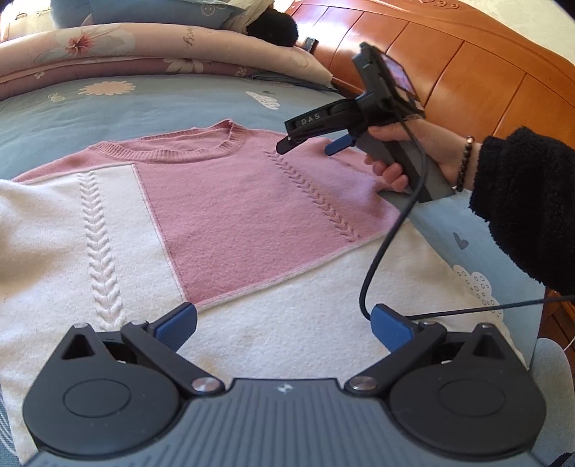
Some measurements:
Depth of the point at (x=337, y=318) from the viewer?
Approximately 195 millimetres.

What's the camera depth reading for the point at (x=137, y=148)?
It's 285 millimetres away.

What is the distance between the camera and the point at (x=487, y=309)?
About 259 millimetres from the camera.

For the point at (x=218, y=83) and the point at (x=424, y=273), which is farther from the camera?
The point at (x=218, y=83), it's more distant.

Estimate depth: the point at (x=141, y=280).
It's roughly 169 millimetres from the lens.

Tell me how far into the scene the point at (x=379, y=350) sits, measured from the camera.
183 millimetres or so.

